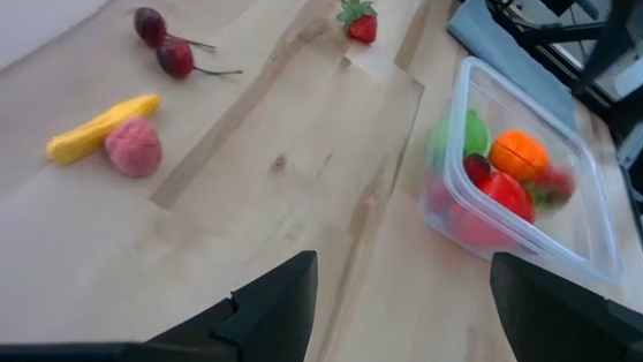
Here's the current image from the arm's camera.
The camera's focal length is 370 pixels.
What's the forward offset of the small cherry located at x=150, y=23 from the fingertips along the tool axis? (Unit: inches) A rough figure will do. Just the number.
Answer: 6
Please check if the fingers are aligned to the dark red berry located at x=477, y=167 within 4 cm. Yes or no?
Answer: no
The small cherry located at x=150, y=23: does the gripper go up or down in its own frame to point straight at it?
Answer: up
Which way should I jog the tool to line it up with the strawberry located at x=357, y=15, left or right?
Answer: left
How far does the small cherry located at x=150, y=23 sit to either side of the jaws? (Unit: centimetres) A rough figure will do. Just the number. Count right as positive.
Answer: -15
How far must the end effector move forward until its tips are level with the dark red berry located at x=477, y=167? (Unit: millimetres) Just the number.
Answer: 172
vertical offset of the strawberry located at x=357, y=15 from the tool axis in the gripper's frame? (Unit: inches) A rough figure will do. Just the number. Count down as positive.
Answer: -4
